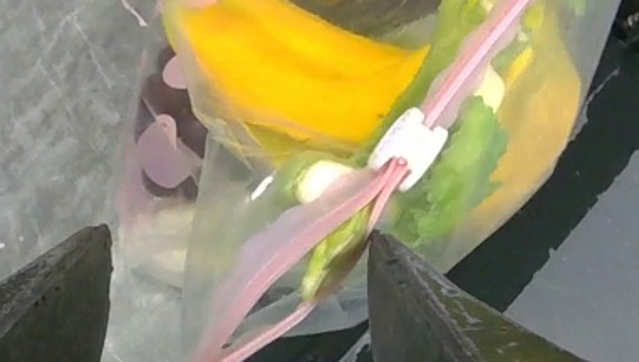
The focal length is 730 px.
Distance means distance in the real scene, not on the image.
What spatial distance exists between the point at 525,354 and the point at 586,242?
1.462 ft

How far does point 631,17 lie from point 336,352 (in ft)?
1.084

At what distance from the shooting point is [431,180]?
0.566 ft

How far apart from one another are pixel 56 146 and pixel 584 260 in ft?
1.150

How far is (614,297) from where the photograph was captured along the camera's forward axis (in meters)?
0.503

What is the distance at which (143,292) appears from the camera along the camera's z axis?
0.412m

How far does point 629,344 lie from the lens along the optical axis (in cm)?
50.0

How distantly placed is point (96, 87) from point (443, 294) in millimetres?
358

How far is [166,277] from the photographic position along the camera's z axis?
16.36 inches

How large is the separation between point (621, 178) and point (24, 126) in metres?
0.400

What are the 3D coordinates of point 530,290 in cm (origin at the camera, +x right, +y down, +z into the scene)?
(13.7, 7.1, 48.4)

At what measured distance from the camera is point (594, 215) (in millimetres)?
511

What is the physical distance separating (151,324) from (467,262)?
20.1cm

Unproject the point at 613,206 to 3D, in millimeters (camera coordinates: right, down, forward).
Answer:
(202, 18, 517)

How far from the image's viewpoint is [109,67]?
0.429m

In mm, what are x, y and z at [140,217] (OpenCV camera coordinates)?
(-105, 21, 416)

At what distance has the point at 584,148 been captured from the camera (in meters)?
0.517

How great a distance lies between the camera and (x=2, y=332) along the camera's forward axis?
0.290 feet
